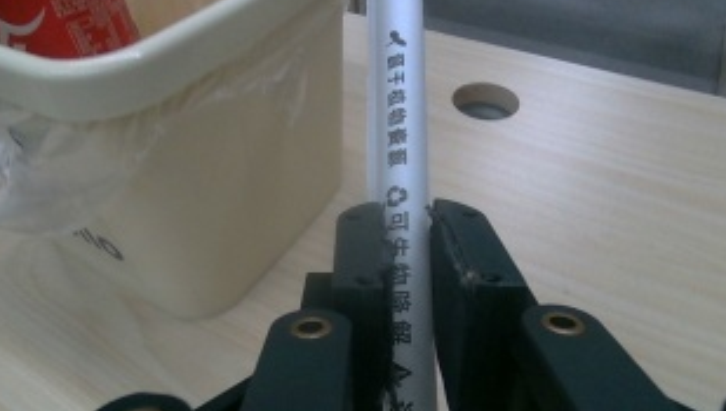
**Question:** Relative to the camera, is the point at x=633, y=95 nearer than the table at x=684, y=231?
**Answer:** no

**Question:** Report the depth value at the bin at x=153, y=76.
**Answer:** around 15.6 centimetres

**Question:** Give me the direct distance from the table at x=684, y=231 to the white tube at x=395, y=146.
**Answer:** around 25.5 centimetres

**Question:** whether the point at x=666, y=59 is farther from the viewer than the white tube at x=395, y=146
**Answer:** yes

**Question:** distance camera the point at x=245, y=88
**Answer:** around 19.8 centimetres

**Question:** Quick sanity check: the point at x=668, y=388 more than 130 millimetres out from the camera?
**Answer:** yes

